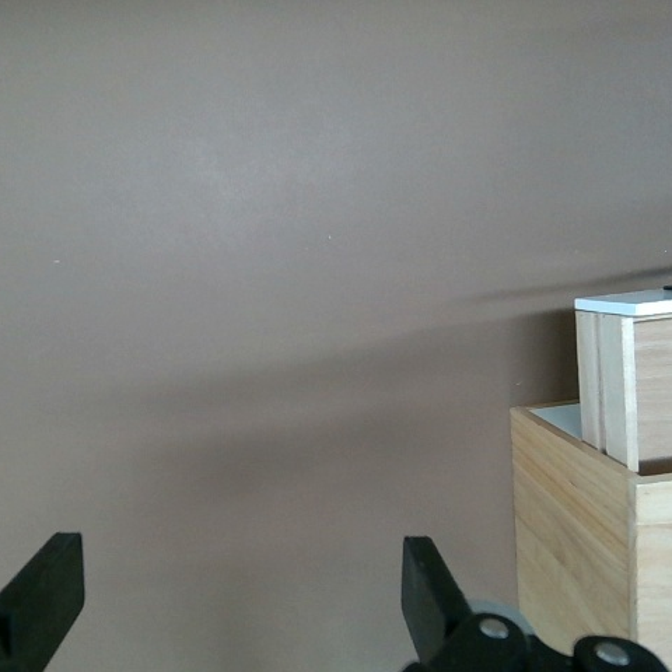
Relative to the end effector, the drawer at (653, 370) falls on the right.
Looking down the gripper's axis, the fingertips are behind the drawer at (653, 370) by 11 in.
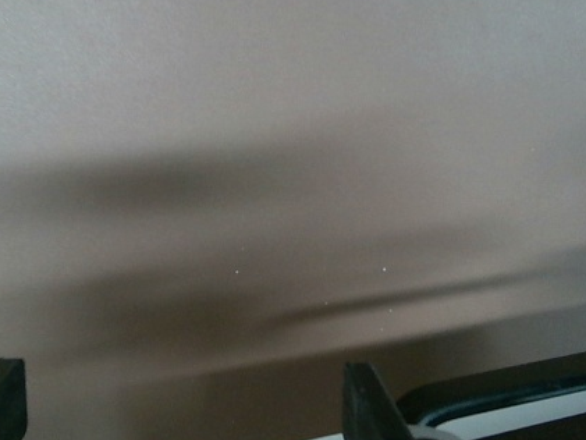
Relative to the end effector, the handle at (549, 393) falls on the right.
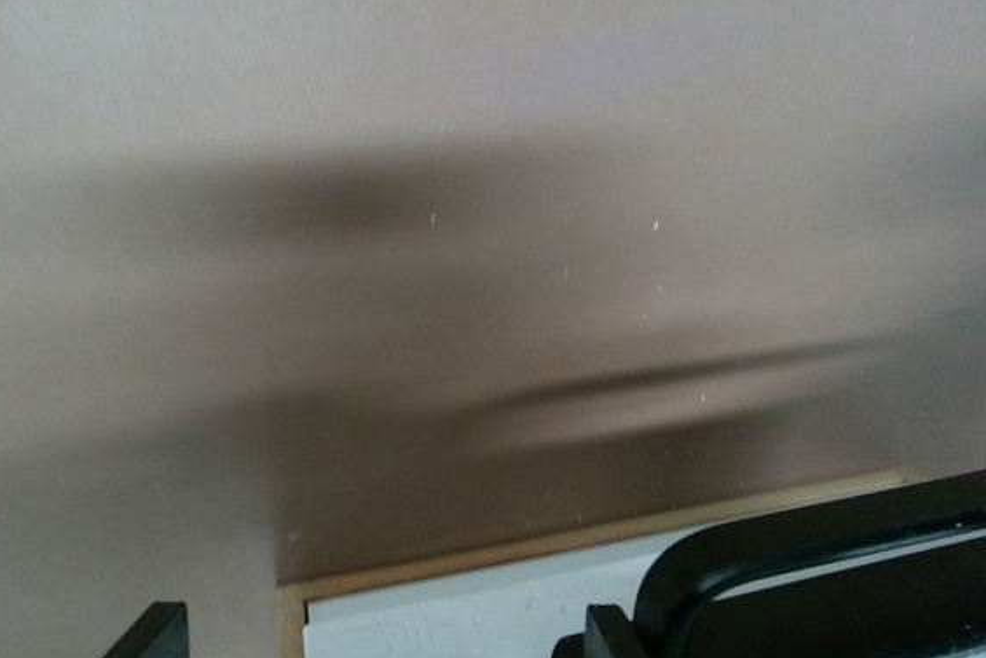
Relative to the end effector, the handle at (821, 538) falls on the right.
